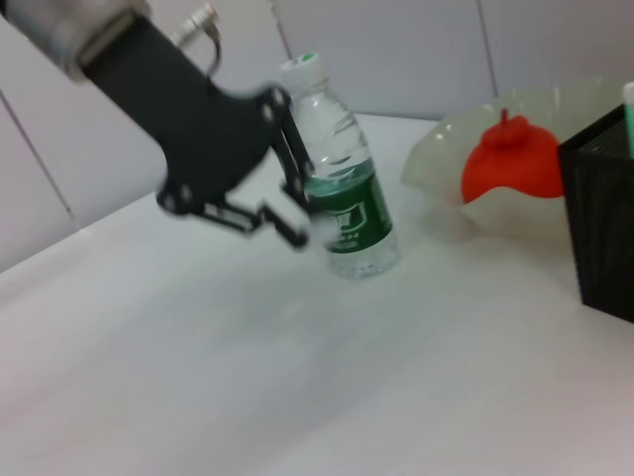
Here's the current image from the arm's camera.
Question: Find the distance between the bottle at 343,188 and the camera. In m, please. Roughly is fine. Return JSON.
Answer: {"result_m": 0.45}

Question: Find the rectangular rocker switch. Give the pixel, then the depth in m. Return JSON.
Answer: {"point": null, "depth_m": null}

